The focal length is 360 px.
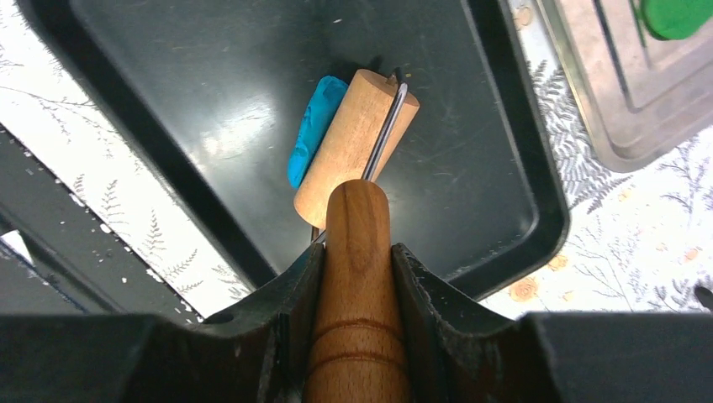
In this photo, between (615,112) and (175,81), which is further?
(615,112)

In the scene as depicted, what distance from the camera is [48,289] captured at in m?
0.264

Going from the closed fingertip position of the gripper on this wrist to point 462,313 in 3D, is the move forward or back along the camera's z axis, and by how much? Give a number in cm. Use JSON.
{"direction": "back", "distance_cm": 7.3}

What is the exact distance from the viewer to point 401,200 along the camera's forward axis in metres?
0.283

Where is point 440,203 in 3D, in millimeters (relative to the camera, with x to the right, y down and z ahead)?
(64, -2, 289)

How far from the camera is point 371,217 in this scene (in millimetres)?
134

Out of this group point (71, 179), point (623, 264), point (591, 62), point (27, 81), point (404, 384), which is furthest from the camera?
point (623, 264)

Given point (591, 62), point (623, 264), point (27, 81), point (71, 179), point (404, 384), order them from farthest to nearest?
point (623, 264) > point (591, 62) > point (71, 179) > point (27, 81) > point (404, 384)

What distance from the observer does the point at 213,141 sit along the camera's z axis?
0.806 ft

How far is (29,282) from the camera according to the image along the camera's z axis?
25.9 centimetres

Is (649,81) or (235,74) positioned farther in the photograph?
(649,81)

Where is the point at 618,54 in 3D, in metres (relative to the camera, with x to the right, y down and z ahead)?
(0.192, -0.113, 0.267)

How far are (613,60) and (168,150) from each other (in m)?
0.326

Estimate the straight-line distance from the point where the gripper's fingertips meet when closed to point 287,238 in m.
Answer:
0.142

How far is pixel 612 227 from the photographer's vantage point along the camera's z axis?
327 millimetres

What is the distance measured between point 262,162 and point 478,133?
160mm

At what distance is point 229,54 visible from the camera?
0.228m

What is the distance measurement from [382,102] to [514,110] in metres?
0.132

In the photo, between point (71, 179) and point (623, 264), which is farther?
point (623, 264)

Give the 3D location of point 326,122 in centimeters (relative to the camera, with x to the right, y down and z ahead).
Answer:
(-2.0, -5.1, 22.0)

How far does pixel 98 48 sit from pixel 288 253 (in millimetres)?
181

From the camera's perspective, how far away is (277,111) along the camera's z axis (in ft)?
0.803

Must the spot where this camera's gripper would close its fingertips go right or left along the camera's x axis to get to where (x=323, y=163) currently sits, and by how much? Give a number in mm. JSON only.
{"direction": "left", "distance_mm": 21}

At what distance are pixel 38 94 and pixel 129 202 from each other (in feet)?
0.269

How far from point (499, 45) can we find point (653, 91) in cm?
14.2

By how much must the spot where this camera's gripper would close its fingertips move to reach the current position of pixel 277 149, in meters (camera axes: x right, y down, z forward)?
(-0.057, -0.057, 0.105)

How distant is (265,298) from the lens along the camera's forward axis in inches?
3.48
